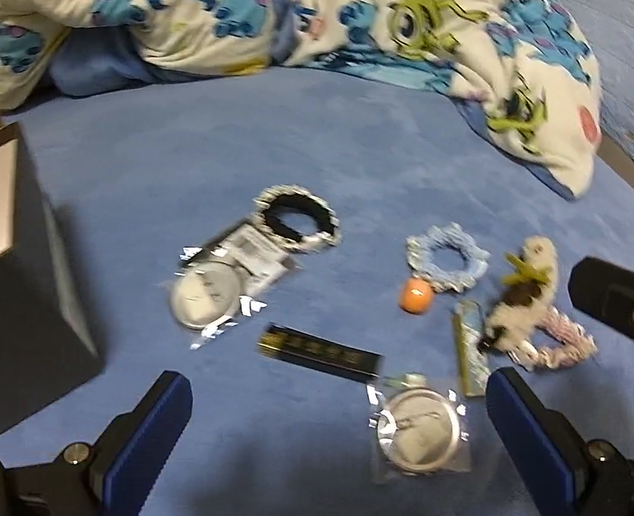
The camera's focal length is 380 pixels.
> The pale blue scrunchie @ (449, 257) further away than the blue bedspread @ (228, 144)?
Nope
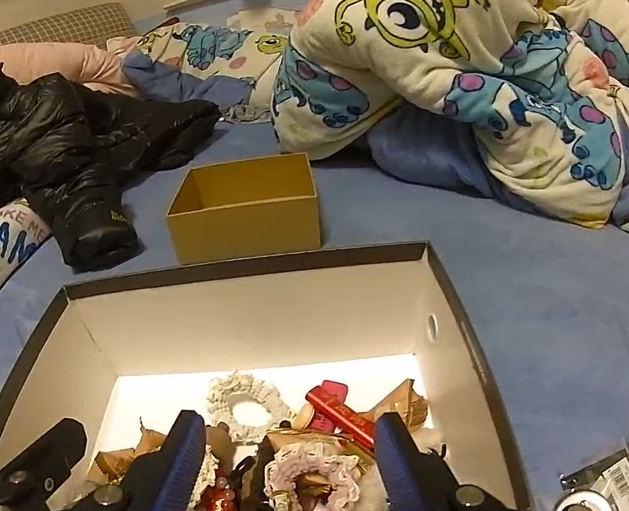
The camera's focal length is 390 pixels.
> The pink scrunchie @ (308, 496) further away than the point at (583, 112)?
Nope
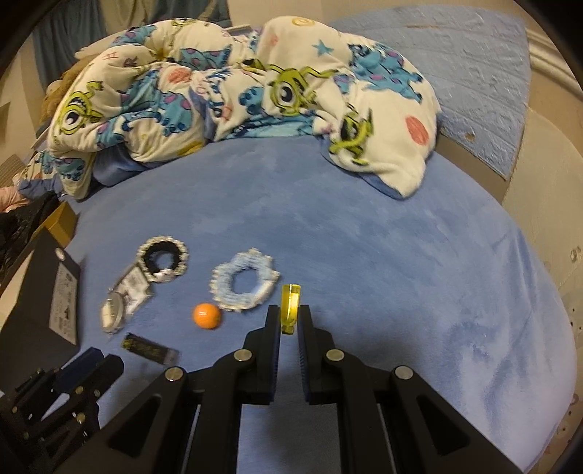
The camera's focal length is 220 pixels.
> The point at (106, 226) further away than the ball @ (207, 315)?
Yep
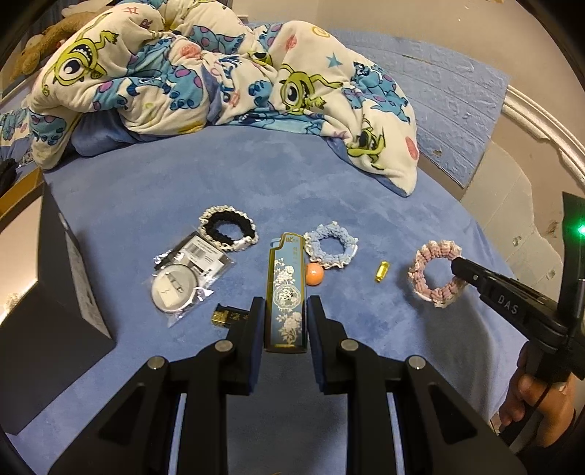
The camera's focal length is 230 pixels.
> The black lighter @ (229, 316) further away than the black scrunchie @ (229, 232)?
Nope
